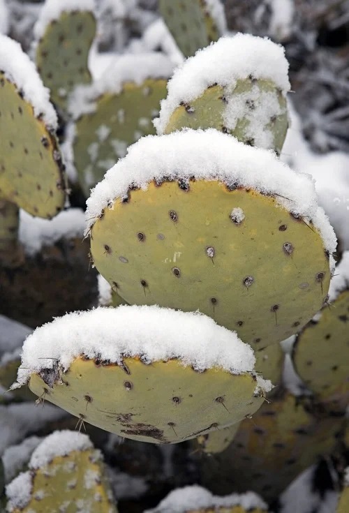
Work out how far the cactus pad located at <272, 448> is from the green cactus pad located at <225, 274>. 341 millimetres.
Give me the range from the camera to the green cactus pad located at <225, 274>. 627 millimetres.
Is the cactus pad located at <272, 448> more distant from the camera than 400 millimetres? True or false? True.
